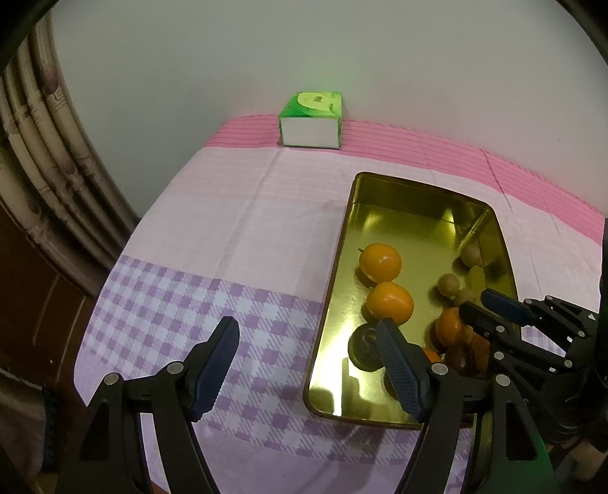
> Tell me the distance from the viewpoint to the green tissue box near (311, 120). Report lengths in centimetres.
It's about 32.8 centimetres away.
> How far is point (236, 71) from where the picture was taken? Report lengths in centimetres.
38.0 centimetres or so.
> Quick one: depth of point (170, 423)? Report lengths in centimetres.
Its depth is about 4.5 centimetres.
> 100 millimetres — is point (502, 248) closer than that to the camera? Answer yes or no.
No
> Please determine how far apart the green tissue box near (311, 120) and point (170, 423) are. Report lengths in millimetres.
Somewhere around 376 millimetres.
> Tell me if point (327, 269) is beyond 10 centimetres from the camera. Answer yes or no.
Yes
